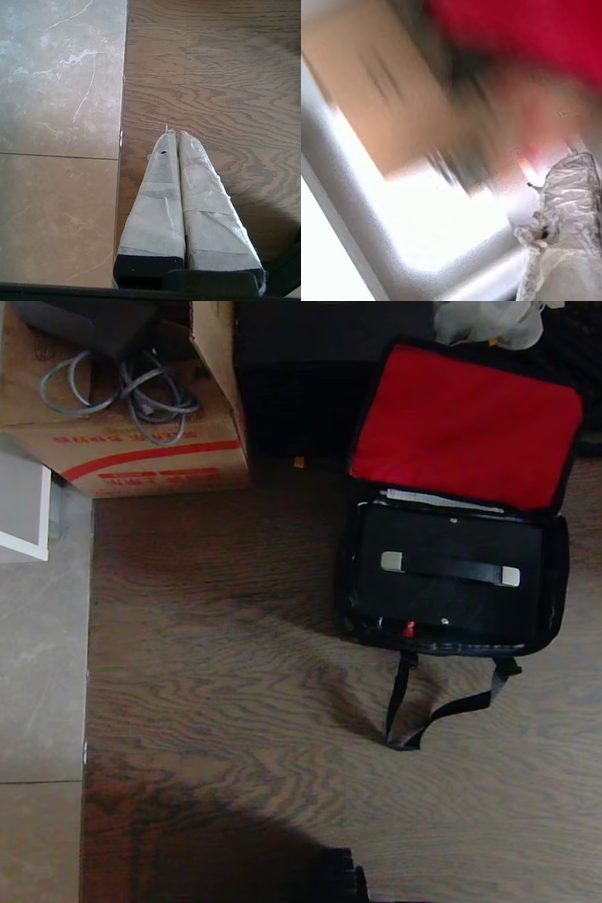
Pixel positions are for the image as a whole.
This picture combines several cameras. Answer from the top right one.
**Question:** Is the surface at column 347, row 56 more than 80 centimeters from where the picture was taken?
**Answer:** no

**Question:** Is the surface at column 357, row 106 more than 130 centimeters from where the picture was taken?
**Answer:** no

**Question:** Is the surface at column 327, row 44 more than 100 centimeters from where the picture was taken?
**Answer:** no

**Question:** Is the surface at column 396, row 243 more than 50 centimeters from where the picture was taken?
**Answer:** yes

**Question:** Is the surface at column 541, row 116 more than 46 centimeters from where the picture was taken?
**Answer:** yes

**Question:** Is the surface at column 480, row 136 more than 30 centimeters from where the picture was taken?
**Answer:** yes

